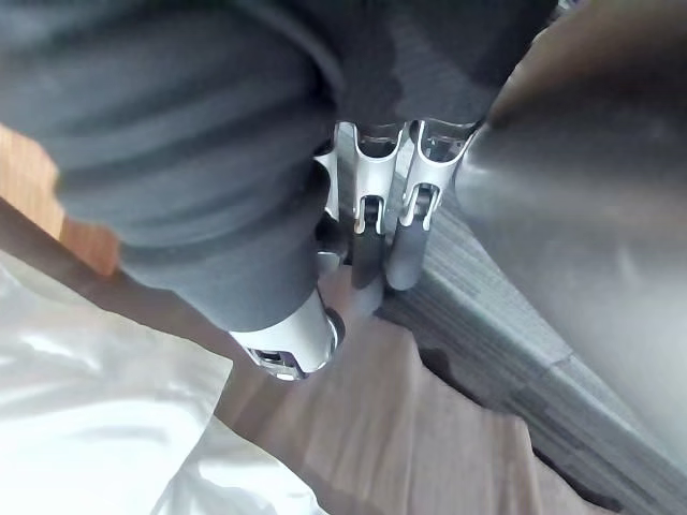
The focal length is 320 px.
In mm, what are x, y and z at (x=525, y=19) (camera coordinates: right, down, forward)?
(42, -56, 71)

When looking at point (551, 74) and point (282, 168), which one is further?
point (551, 74)

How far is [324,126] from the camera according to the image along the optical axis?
0.06 metres

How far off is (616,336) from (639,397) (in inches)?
0.46

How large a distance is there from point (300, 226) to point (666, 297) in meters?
0.06

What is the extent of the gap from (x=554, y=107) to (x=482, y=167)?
0.089 ft

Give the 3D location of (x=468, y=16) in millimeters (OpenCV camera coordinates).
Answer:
(29, -56, 71)

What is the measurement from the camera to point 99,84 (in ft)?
0.14

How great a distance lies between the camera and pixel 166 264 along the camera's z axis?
0.196 ft

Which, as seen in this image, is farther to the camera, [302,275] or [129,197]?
[302,275]

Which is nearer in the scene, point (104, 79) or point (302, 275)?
point (104, 79)

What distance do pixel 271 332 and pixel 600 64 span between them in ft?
0.30

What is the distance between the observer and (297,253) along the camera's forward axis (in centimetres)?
6.9

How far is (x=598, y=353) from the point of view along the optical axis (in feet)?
0.23

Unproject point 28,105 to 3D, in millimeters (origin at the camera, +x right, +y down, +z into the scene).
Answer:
(-43, -23, 44)

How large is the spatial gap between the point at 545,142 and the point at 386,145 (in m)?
0.06

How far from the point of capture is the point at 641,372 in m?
0.06

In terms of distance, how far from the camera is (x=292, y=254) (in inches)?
2.66

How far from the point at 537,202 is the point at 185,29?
0.269 feet

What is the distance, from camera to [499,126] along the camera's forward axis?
0.256 ft

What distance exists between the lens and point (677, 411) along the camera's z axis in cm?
4.8
